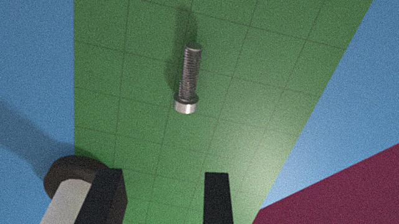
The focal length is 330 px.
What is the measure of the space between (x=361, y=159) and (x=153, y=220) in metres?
0.280

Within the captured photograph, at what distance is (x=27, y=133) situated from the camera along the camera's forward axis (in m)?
0.377

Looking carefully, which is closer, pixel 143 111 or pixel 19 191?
pixel 143 111

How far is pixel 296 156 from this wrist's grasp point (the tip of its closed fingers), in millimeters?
264

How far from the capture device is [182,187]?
0.414 m

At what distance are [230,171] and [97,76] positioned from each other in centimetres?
18.7

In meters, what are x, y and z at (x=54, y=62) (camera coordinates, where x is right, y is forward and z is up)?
(-0.141, 0.318, 0.049)

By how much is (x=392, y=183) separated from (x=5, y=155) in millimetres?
1407

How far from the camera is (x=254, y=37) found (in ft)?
0.953

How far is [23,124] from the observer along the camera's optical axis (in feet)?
1.209

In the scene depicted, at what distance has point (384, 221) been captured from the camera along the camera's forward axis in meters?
1.484

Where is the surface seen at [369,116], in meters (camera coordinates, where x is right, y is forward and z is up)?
(0.173, 0.334, -0.004)

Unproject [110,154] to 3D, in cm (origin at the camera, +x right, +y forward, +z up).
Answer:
(-10.5, 38.7, -5.0)

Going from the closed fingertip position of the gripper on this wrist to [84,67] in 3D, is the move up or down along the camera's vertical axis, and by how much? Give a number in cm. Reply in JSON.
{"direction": "up", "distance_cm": 7.6}

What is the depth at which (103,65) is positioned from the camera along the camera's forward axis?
0.317m

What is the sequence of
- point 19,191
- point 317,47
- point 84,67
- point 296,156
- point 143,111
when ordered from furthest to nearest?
point 19,191
point 296,156
point 143,111
point 84,67
point 317,47

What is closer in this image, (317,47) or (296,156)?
(317,47)

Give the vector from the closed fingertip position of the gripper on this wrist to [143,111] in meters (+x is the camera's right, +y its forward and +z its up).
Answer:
(-0.044, 0.206, 0.033)

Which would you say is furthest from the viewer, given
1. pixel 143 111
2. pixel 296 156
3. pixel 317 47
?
pixel 296 156

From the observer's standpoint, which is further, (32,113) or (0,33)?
(32,113)

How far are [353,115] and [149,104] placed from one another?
209 mm

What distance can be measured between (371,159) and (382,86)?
1090 millimetres

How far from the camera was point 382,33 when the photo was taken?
0.282m

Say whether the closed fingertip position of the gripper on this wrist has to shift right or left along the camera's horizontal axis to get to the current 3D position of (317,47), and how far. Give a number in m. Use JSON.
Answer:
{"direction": "right", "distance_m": 0.120}

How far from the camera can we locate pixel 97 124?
14.22 inches

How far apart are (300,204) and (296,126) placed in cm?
122.3

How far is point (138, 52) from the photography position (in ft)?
1.004
